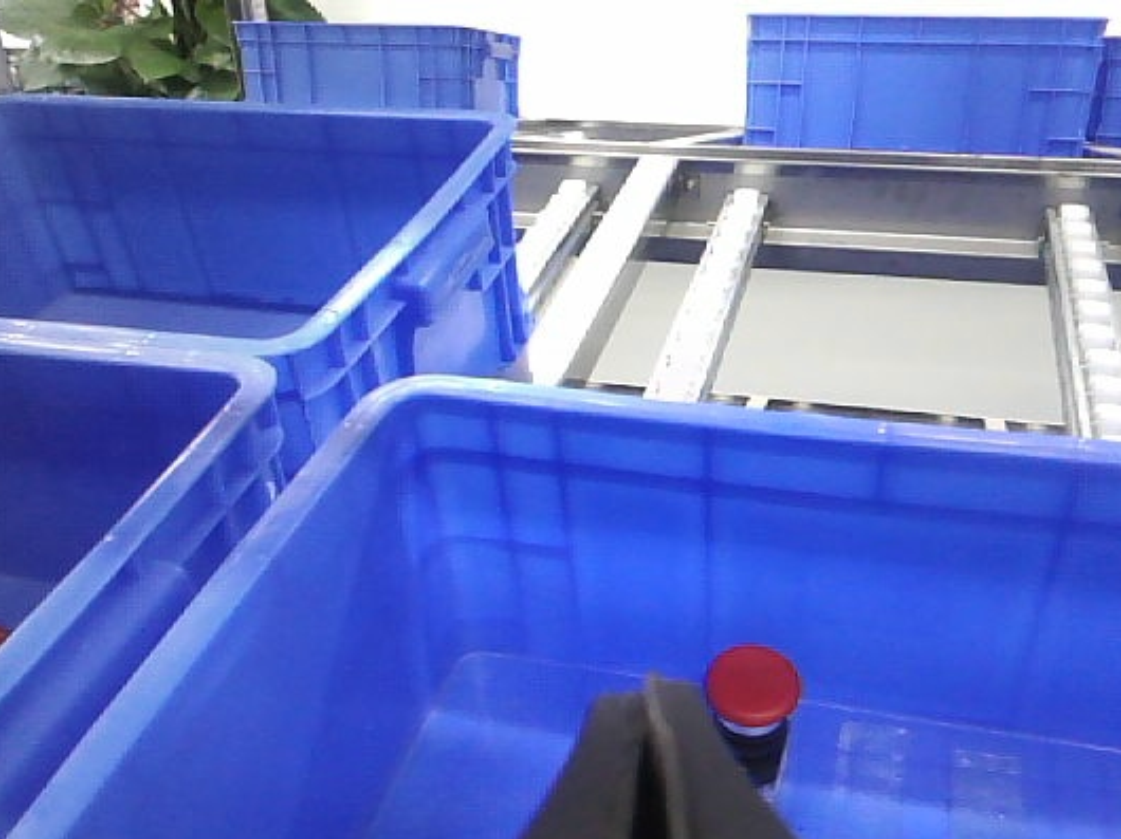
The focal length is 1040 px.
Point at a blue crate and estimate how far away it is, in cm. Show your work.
Position in the image: (1001, 85)
Opposite edges: (749, 80), (1092, 88)
Span in the image = sqrt((1092 - 749)^2 + (88 - 80)^2) = 343 px
Real span: about 42.4 cm
Depth = focal length * real span / span in the image = 1040 * 42.4 / 343 = 128.6 cm
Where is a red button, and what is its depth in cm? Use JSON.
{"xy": [751, 677], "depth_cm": 42.3}
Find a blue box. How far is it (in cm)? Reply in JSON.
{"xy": [1043, 632], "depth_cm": 43.7}
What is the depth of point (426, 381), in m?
0.45
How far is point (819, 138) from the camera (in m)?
1.41
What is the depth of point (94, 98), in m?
0.79
